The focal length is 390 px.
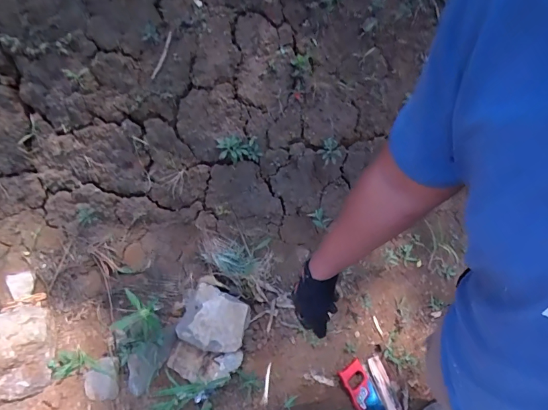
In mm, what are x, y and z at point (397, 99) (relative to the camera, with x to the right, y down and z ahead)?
(419, -359, 1334)

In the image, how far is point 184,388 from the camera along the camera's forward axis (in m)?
1.09

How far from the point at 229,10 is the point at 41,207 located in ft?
2.98

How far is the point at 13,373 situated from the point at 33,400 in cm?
10.6

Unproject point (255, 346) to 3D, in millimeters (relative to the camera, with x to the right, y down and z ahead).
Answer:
(-58, 460, 1276)

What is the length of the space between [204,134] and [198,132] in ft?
0.07

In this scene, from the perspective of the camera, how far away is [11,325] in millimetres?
1204

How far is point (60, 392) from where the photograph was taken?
120.8cm

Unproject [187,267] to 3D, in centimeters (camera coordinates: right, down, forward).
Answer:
(-30.0, 21.8, 136.8)

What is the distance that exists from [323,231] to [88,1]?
3.524 ft

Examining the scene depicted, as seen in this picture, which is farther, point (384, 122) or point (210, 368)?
point (384, 122)

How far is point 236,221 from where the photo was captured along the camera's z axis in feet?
4.62

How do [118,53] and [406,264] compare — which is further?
[406,264]

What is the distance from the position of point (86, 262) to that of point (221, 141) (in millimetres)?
637

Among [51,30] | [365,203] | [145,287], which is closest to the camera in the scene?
[365,203]

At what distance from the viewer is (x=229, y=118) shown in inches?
49.70

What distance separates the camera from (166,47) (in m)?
1.16

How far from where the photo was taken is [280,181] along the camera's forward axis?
1379 mm

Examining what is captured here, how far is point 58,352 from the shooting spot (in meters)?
1.25

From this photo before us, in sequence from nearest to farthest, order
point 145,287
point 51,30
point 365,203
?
point 365,203 → point 51,30 → point 145,287

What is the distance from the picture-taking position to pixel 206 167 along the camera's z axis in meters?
1.31

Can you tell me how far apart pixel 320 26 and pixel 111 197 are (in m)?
0.89

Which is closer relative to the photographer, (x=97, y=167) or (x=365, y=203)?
(x=365, y=203)
